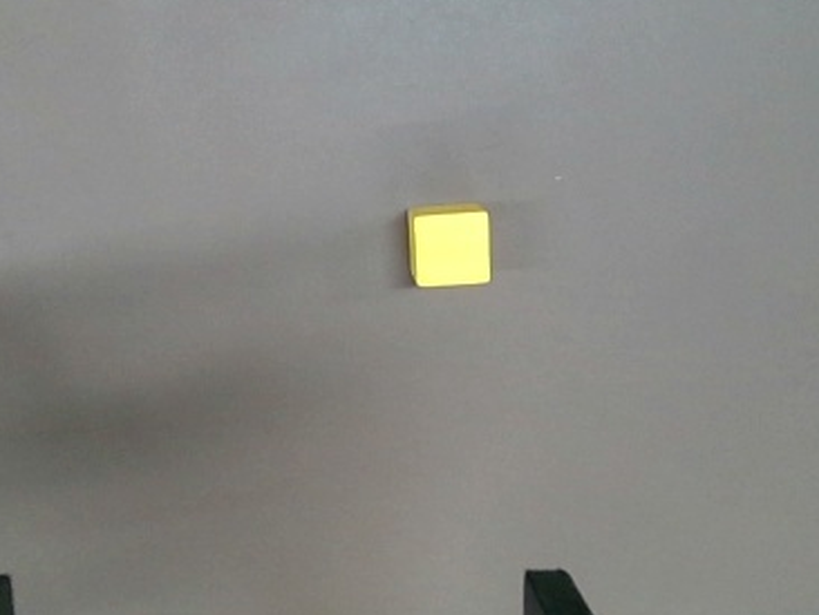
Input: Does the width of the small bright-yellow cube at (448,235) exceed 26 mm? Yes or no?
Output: Yes.
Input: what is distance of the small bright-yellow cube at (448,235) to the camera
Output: 58.2 cm.
